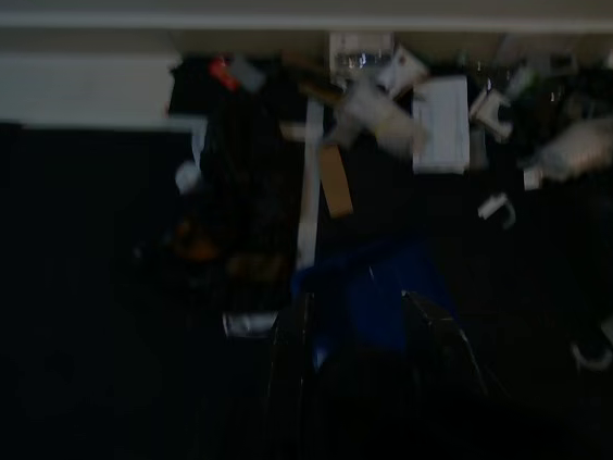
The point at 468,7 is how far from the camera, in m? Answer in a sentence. That's 0.672 m.
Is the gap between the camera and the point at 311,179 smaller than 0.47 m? No.
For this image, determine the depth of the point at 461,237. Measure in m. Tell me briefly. 0.687 m or so.
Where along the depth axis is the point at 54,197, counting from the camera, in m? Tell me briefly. Roughly 0.776 m from the viewpoint.
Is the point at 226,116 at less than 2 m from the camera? Yes.
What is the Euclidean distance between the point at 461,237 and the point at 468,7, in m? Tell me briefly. Close to 0.357 m.
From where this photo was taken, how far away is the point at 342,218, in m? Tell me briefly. 0.713 m.
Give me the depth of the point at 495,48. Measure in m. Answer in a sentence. It's roughly 0.730 m from the lens.
